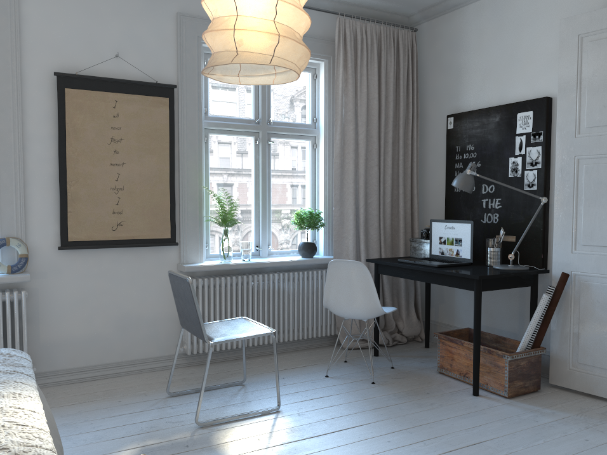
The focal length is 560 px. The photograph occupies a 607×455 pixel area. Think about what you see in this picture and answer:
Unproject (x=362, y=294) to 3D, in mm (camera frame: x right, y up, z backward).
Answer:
(387, -443, -3693)

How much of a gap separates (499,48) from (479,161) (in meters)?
0.84

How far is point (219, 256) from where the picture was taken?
4175mm

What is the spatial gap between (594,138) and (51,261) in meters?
3.49

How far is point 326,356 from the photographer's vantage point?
4.37m

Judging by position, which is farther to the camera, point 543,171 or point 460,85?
point 460,85

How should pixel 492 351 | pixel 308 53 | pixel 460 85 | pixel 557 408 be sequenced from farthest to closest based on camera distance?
pixel 460 85 > pixel 492 351 > pixel 557 408 > pixel 308 53

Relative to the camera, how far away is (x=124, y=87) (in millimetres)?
3818

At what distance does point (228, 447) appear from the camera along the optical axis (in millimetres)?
2745

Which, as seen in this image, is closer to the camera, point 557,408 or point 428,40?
point 557,408

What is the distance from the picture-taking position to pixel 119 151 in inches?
151

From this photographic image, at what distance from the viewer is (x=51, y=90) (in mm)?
3644

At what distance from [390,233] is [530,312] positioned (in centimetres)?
136

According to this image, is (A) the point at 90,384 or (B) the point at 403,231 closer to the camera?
(A) the point at 90,384

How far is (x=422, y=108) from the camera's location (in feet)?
16.1

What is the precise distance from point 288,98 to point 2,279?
8.17ft

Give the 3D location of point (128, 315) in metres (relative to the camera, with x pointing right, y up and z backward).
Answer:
(-1.22, -0.61, -3.93)

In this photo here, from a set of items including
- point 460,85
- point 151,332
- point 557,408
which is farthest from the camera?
point 460,85

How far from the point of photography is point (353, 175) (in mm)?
4498

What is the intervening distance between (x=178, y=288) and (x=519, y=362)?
2.11 meters

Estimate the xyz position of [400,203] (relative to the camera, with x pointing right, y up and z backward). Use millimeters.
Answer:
(810, 201, -4700)

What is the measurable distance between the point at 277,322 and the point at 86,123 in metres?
1.97

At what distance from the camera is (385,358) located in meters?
4.30
